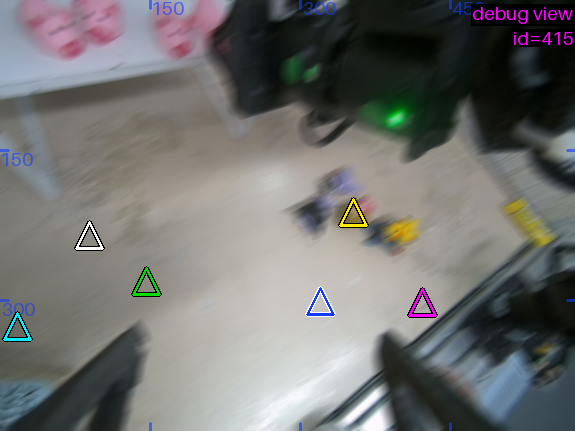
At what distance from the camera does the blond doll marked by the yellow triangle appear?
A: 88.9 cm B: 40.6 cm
B: 40.6 cm
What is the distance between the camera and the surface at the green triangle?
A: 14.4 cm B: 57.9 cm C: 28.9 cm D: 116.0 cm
C: 28.9 cm
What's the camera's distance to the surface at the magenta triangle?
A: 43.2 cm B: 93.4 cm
A: 43.2 cm
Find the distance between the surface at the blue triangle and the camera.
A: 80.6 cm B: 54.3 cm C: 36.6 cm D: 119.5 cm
C: 36.6 cm
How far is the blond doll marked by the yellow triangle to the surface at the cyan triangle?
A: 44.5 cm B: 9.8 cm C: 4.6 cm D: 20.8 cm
A: 44.5 cm
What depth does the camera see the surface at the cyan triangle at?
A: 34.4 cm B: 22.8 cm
B: 22.8 cm
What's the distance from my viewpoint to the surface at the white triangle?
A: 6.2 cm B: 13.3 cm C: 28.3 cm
C: 28.3 cm
